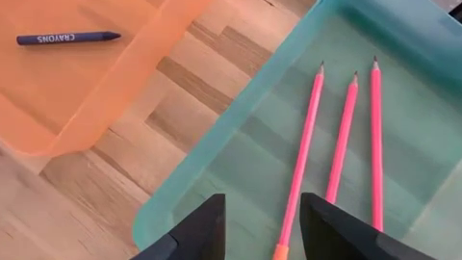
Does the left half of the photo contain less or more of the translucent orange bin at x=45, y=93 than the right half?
More.

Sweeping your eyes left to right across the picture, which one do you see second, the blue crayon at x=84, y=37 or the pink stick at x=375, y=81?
The pink stick.

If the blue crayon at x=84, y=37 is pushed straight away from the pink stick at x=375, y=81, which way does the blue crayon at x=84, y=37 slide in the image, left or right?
Left.

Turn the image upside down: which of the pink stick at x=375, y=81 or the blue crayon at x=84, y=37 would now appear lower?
The blue crayon.

